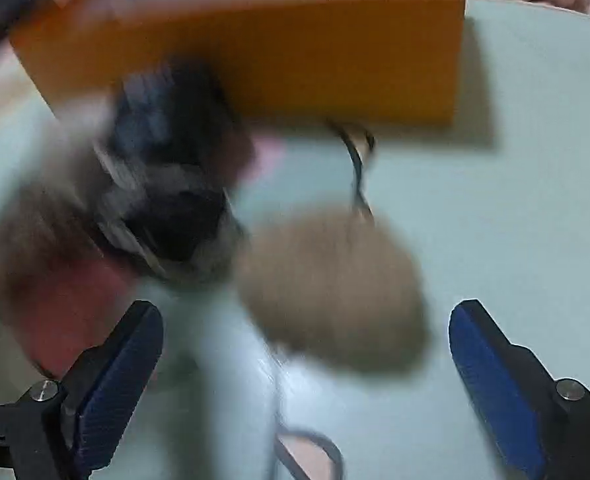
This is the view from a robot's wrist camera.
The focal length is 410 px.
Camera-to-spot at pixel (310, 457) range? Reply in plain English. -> Approximately 110 mm.
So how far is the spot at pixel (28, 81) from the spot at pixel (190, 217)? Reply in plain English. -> Somewhere around 271 mm.
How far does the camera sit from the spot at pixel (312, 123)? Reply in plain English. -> 187 mm, roughly.
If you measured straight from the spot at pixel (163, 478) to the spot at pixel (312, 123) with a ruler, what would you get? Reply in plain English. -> Close to 162 mm.
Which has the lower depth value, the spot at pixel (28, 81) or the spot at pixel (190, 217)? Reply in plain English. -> The nearer one is the spot at pixel (190, 217).
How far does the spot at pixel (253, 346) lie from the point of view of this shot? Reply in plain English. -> About 134 mm.
